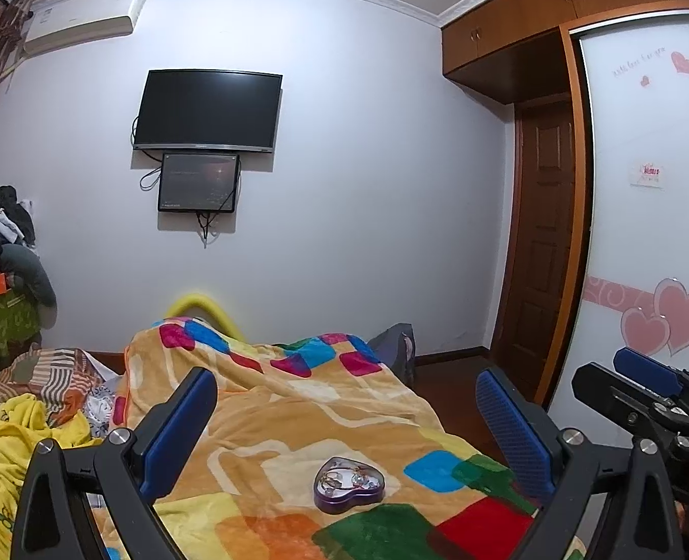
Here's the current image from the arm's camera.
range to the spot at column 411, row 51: 1.63 m.
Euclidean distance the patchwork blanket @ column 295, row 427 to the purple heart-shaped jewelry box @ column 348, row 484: 0.16 m.
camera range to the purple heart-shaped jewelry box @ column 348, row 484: 0.39 m.
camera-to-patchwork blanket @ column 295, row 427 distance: 0.51 m.
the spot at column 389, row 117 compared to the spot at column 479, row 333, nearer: The spot at column 389, row 117.
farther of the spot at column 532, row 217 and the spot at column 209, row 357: The spot at column 532, row 217.
